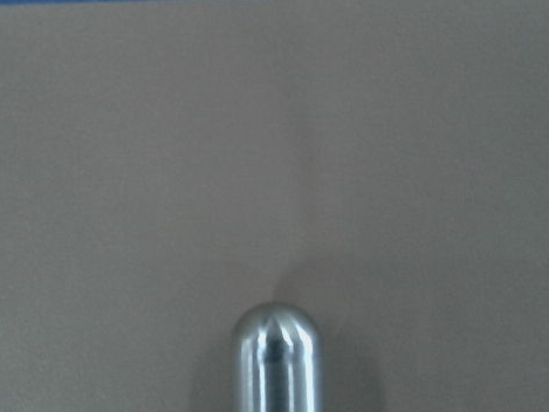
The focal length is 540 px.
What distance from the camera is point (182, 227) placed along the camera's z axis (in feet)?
0.528

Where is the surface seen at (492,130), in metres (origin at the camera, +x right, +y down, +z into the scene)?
(0.062, -0.022, 0.160)

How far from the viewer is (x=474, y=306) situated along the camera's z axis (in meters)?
0.164

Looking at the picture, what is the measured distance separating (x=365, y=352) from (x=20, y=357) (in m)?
0.106

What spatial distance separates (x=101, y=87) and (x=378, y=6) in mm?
84

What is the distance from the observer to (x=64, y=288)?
0.163 meters

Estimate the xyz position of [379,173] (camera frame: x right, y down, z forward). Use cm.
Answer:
(3.1, -0.9, 16.1)

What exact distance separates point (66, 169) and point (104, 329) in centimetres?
5.0

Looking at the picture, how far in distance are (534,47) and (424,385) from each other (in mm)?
103

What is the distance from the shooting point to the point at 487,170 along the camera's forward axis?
16.1cm

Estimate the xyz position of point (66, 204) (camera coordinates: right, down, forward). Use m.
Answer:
(-0.063, -0.001, 0.161)

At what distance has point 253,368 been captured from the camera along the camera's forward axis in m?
0.155

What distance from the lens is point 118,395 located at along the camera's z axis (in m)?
0.165

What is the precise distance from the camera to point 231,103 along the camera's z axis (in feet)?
0.521

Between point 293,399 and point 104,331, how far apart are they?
0.060 metres

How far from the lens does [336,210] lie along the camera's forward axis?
161 mm

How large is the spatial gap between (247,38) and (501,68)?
0.073 meters

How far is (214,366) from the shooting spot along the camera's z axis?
6.44 inches
